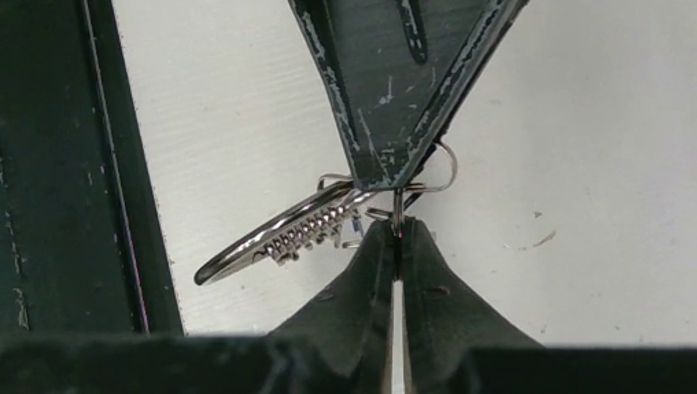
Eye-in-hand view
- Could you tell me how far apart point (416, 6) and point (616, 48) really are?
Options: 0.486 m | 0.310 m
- 0.310 m
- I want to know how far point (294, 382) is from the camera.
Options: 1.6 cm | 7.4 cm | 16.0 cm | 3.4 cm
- 3.4 cm
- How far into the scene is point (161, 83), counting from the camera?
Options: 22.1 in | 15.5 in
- 15.5 in
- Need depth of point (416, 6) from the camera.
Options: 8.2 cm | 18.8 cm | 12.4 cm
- 12.4 cm
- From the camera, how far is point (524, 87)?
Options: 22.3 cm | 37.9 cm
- 37.9 cm
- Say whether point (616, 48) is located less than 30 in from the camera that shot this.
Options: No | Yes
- Yes
